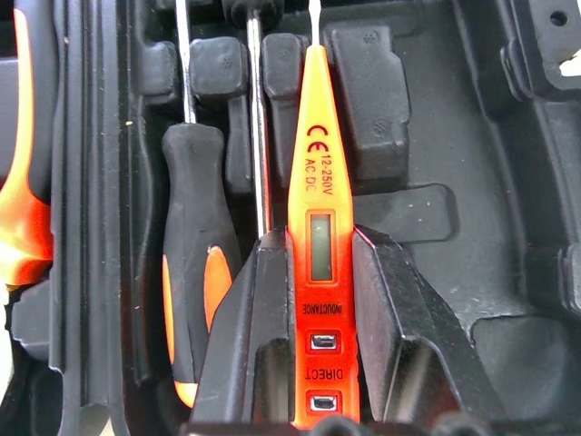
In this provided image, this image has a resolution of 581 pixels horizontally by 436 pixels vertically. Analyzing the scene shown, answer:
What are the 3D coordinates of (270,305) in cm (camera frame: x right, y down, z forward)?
(-0.4, 1.6, 6.5)

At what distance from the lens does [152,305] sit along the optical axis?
10.4 centimetres

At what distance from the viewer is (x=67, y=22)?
10.9 centimetres

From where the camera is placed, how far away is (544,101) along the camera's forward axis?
0.335 feet

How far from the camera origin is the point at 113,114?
10.5 cm

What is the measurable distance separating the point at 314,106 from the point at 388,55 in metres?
0.03

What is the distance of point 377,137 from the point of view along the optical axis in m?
0.10

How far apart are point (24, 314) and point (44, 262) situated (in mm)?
15

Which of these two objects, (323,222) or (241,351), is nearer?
(241,351)

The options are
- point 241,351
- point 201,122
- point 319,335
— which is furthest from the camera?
point 201,122

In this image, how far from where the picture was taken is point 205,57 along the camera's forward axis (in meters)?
0.11

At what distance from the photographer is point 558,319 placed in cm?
10.5

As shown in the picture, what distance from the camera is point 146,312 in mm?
102

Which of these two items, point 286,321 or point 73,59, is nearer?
point 286,321

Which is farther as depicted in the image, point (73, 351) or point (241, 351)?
point (73, 351)

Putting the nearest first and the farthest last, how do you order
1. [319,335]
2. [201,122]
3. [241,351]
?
1. [241,351]
2. [319,335]
3. [201,122]

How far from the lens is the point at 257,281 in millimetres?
72

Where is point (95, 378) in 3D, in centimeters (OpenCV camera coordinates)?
(-5.3, 4.3, 9.6)

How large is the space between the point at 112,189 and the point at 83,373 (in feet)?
0.17

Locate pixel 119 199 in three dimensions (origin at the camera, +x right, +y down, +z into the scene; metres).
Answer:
(-0.048, -0.005, 0.101)

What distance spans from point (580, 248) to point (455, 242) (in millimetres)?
32

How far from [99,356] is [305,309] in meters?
0.06

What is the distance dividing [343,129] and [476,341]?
78mm
